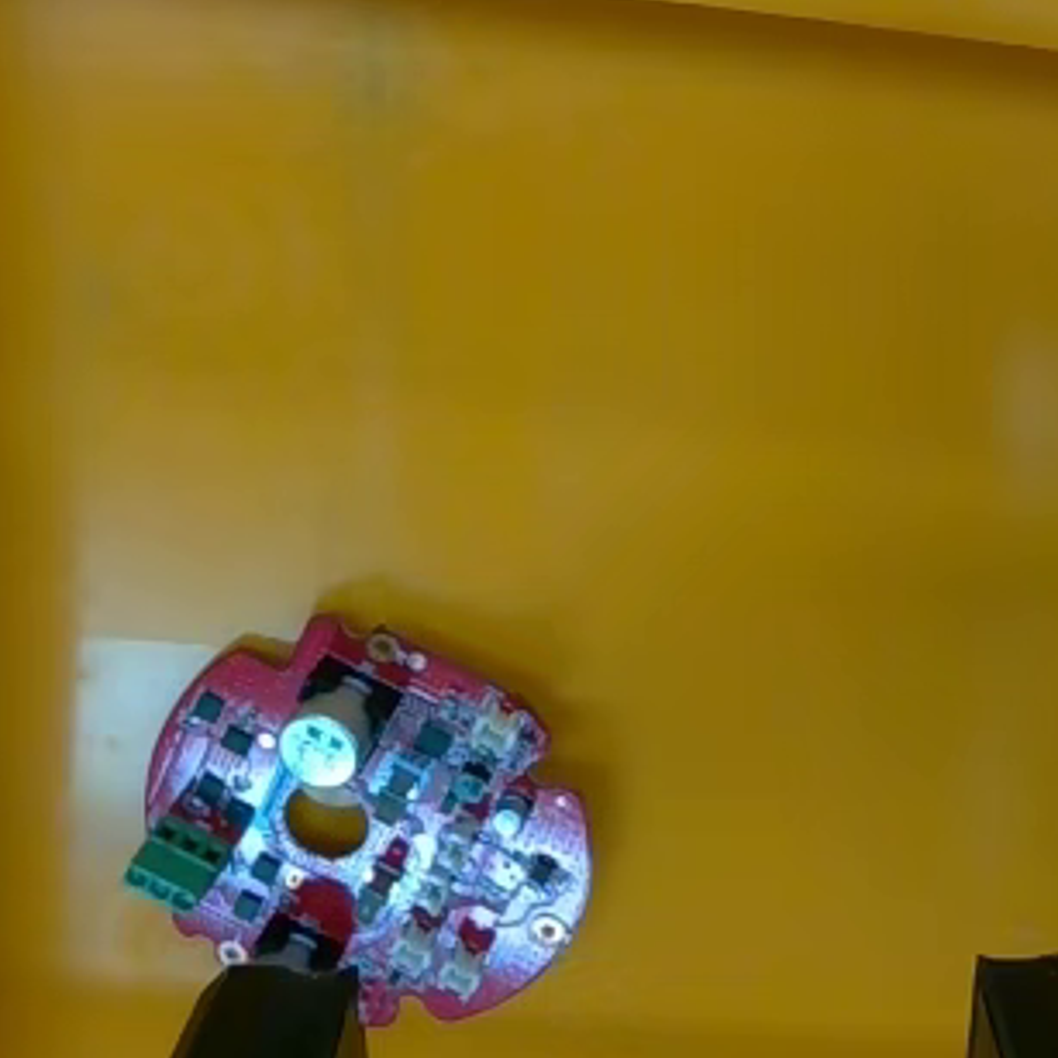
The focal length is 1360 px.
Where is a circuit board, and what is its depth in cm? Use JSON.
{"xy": [363, 859], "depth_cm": 27.2}
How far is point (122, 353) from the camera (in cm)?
24.1
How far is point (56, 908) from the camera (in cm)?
28.5
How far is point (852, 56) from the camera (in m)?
0.23
